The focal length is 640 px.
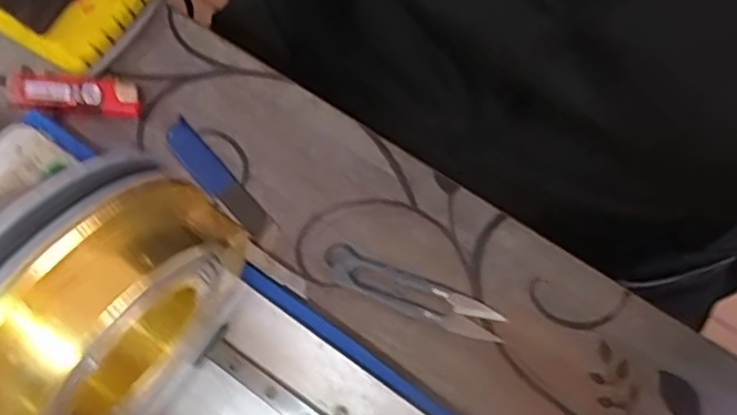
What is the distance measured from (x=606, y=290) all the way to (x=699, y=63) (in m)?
0.190

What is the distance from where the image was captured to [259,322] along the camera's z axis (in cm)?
36.5

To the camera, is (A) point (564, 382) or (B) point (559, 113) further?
(A) point (564, 382)

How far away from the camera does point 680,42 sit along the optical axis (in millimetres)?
224

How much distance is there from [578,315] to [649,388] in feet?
0.183

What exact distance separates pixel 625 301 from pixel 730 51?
0.656ft

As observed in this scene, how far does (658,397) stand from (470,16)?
0.817ft

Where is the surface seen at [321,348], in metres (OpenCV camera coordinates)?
(-0.027, 0.080, 0.362)

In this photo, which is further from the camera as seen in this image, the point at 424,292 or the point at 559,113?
the point at 424,292

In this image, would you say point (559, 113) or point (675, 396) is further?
point (675, 396)

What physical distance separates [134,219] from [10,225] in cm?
4.4

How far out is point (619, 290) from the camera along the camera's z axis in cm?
38.5

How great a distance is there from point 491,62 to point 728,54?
88 mm

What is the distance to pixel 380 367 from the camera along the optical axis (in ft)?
1.200

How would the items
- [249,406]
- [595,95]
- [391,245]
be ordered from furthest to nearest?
[391,245], [249,406], [595,95]

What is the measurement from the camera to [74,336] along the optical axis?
0.189 metres

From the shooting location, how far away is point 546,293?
0.385 metres

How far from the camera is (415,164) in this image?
1.322 ft

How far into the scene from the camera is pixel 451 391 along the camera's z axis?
14.51 inches

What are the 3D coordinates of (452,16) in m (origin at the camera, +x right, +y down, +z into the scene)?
(0.035, -0.080, 0.269)

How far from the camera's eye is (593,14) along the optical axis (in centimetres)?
23.0

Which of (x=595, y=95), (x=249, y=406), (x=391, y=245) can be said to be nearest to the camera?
(x=595, y=95)

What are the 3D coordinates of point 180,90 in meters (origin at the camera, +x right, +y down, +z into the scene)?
(-0.122, -0.076, 0.417)
